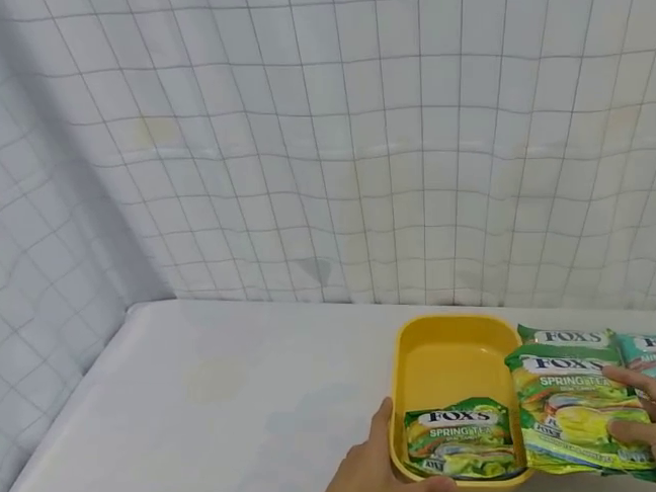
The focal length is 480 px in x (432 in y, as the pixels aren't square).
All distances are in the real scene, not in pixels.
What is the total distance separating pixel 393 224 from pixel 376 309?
0.590 feet

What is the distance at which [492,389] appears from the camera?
61.6 cm

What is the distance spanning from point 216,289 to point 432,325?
36.5 centimetres

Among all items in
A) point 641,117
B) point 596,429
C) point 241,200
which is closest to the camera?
point 596,429

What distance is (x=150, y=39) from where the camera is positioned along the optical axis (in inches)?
21.92

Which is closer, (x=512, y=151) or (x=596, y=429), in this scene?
(x=596, y=429)

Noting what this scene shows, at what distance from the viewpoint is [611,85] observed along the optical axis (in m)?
0.49

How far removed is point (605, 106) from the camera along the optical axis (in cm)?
50.0

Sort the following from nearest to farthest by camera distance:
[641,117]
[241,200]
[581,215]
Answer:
[641,117] < [581,215] < [241,200]

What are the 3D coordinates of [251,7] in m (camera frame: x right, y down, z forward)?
(-0.077, -0.272, 0.506)

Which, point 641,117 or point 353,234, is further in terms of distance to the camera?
point 353,234

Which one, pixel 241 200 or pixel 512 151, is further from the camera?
pixel 241 200

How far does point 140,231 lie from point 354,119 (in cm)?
38.1

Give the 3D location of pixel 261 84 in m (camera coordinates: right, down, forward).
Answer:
(-0.075, -0.205, 0.566)

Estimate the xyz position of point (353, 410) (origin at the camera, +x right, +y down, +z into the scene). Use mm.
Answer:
(34, 235, 634)

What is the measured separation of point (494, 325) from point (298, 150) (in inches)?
14.50

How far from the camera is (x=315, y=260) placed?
0.75 meters

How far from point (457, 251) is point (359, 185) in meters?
0.19

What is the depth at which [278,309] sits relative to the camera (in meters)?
0.81

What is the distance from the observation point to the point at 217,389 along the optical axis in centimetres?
69.3

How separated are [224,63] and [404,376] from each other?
18.92 inches

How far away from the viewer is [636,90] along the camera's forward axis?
0.49 m

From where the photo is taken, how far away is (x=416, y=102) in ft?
1.83
